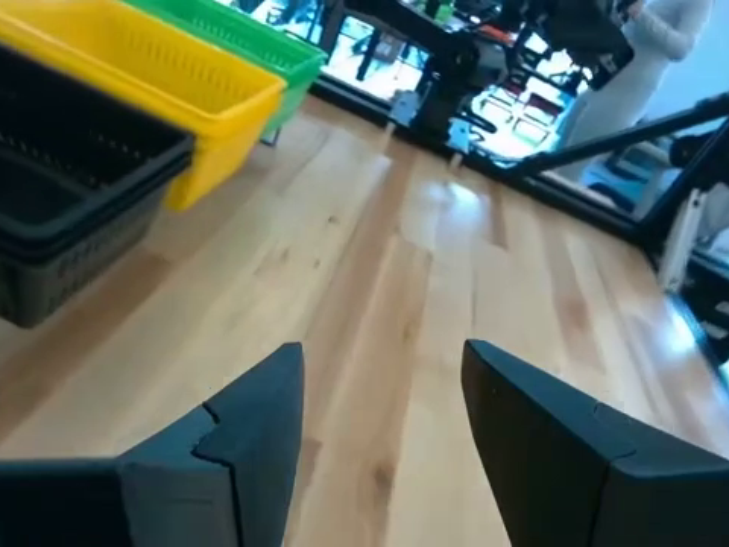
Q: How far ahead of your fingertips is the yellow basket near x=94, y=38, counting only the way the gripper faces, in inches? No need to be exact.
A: It's 11 inches.
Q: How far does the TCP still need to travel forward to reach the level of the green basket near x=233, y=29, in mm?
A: I'd say 413 millimeters.
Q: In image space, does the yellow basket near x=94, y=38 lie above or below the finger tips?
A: In the image, the yellow basket near x=94, y=38 is above the finger tips.
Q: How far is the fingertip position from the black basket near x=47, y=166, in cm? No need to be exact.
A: Around 25 centimeters, I'd say.
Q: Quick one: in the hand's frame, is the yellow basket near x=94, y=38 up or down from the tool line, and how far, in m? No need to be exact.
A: Go 0.10 meters up.
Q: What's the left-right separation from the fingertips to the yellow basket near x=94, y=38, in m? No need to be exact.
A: Best guess: 0.18 meters left.
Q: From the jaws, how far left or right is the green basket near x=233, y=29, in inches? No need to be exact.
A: Just about 4 inches left.
